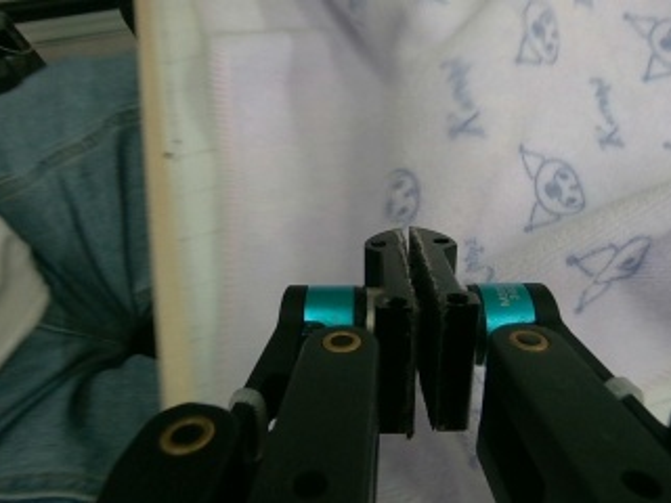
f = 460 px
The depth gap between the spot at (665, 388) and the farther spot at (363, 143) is 4.9 cm.
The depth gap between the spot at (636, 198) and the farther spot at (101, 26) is 107.6 cm.
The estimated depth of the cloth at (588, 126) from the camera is 18.3 cm.
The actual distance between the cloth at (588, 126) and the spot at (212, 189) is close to 15.5 cm.
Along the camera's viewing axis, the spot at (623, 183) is 17.3 cm out.
